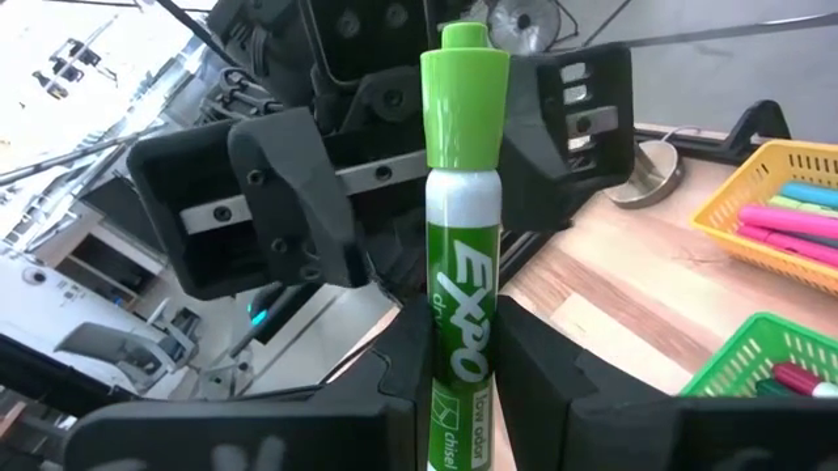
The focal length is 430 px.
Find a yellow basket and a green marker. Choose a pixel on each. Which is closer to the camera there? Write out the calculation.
Yellow basket: at (773, 196), depth: about 39.8 cm
Green marker: at (461, 236), depth: about 8.7 cm
Depths: 8.7 < 39.8
Answer: green marker
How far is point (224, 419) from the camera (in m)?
0.035
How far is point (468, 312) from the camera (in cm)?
9.1
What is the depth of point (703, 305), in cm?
39.5
